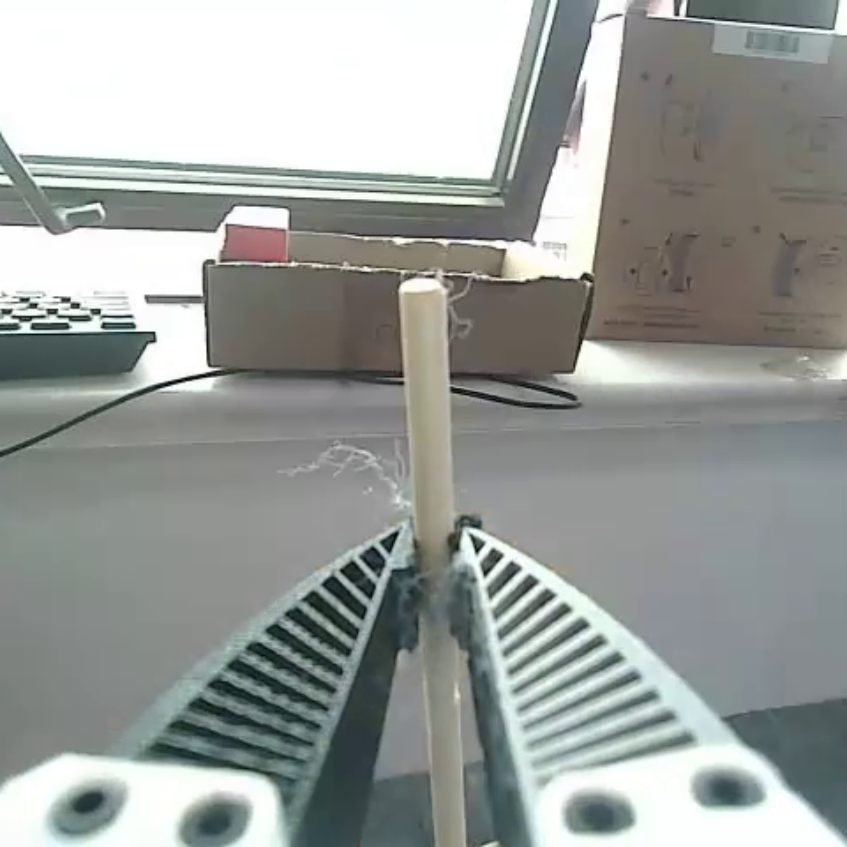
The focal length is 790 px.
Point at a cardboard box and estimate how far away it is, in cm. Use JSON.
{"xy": [314, 313], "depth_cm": 37.1}
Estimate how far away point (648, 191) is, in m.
0.46
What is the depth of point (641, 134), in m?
0.45
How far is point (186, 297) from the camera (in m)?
0.52
